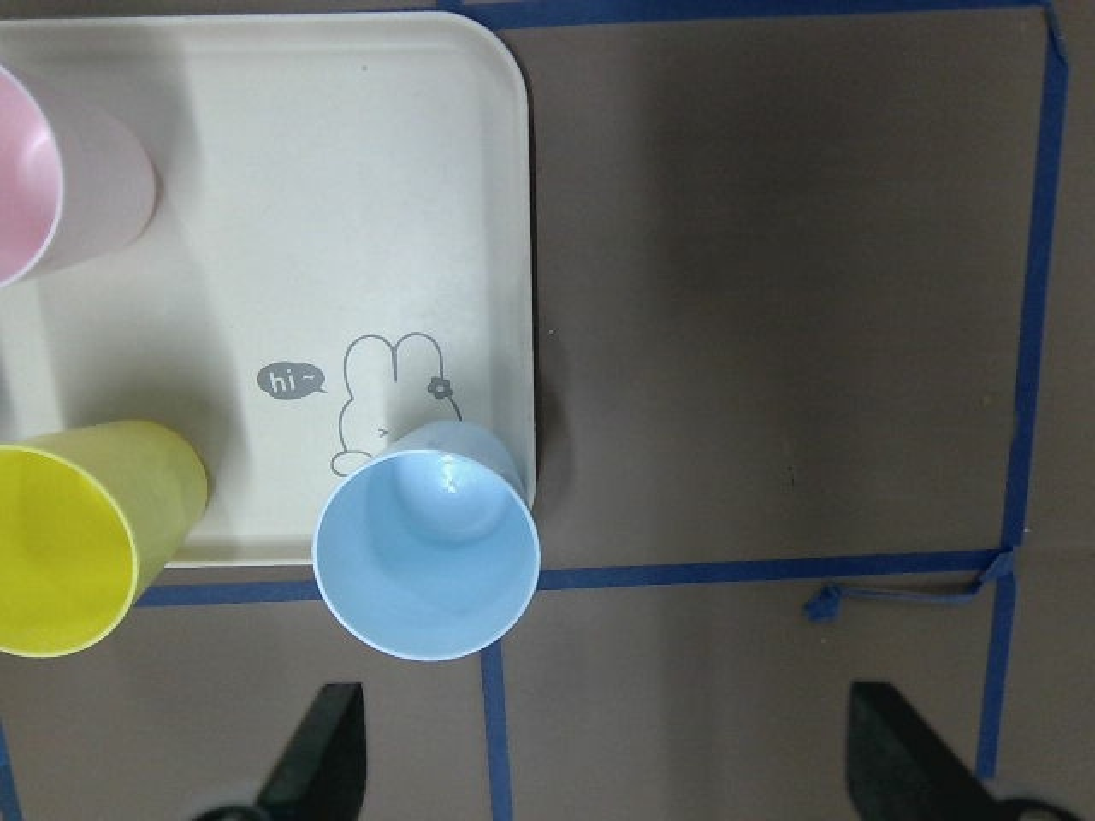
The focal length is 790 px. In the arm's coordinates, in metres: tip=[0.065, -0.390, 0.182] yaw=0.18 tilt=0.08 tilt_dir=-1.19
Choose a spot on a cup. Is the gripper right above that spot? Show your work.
Cup: at (428, 543)
Going straight down, the gripper lands at: (576, 461)
Offset right in the image ≈ -0.065 m
Offset up in the image ≈ -0.032 m
Image right, in the arm's axes = (cos(yaw), sin(yaw)) = (cos(0.18), sin(0.18)) = (0.984, 0.179)
Image up, in the arm's axes = (-sin(yaw), cos(yaw)) = (-0.179, 0.984)
Move = offset right × image right + offset up × image up = -0.065 × (0.984, 0.179) + (-0.032) × (-0.179, 0.984) = (-0.058, -0.043) m
Target = tip + move = (0.065, -0.390) + (-0.058, -0.043) = (0.007, -0.433) m
Length of the move = √((-0.058)² + (-0.043)²) = 0.072 m
Lined up (within 0.02 m)? 0.072 ≥ 0.02, so no
